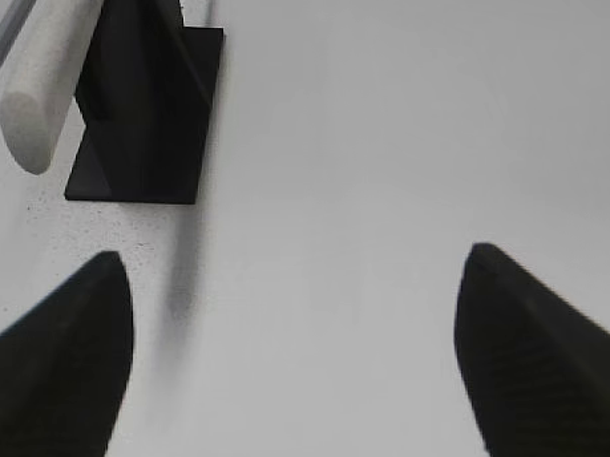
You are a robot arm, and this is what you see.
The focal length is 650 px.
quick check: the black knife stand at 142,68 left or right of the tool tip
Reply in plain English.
Easy: left.
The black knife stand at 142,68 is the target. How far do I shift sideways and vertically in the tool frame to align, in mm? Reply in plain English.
Shift 84 mm to the left and 31 mm down.
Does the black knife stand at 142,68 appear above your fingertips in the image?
Yes.
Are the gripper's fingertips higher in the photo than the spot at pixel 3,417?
Yes.
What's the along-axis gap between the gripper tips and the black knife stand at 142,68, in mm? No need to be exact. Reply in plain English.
Still 263 mm.
